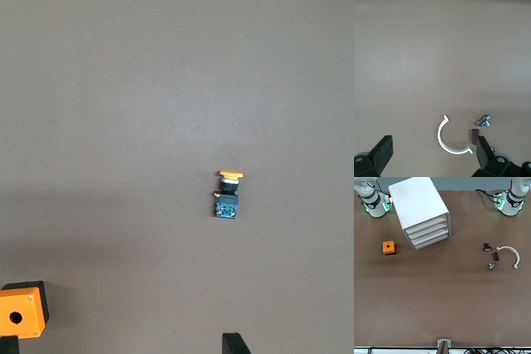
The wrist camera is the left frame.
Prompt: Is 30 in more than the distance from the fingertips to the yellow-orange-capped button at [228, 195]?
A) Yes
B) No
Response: A)

